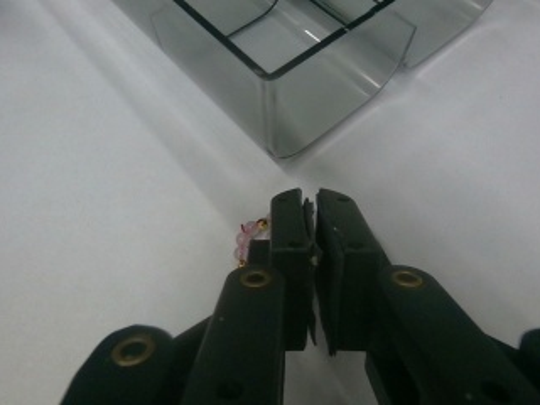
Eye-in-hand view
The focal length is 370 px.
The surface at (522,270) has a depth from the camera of 108mm.
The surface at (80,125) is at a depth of 135mm.
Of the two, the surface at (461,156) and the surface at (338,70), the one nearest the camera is the surface at (338,70).
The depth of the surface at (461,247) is 112mm.
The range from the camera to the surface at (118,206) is 121mm.
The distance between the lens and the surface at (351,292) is 70mm.
